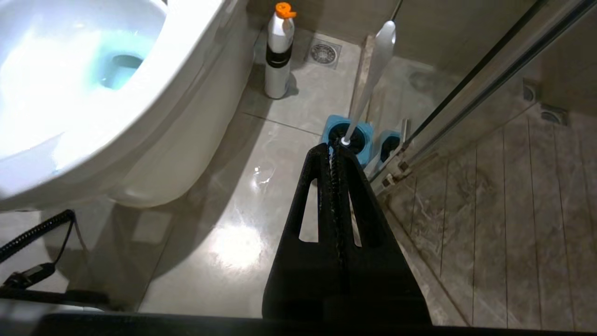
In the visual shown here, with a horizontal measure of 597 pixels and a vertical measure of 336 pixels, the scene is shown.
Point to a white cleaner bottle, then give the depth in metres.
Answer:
(278, 52), 0.676 metres

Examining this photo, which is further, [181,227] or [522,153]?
[522,153]

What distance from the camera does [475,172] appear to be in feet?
2.690

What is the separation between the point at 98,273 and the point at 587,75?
136.2cm

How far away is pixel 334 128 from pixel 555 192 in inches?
27.65

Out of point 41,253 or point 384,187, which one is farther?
point 41,253

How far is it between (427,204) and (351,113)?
314 millimetres

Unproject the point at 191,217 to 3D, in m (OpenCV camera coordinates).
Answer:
(-0.245, 0.107, 0.691)

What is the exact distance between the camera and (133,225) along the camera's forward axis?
66.8 centimetres

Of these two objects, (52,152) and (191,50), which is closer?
(52,152)

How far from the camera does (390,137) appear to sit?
50.7 centimetres

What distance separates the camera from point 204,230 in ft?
2.245

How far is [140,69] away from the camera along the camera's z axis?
35.5 centimetres

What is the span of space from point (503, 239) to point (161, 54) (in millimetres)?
855

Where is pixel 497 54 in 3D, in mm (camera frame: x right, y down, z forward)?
(170, -99, 252)

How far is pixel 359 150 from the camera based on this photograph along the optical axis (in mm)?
623

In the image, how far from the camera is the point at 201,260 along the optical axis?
661mm

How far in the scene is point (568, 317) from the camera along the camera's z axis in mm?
680
